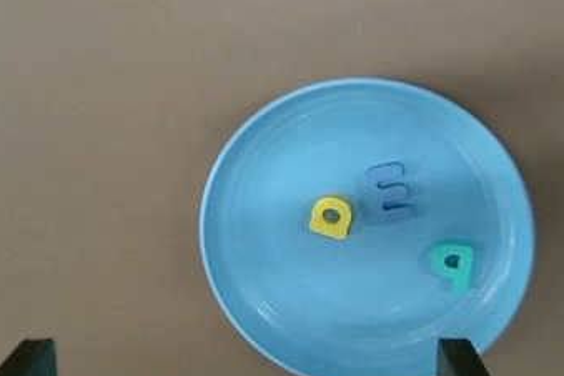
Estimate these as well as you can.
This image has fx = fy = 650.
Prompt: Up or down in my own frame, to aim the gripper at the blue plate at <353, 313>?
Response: The gripper should go down.

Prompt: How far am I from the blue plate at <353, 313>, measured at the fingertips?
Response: Looks like 10.3 inches.

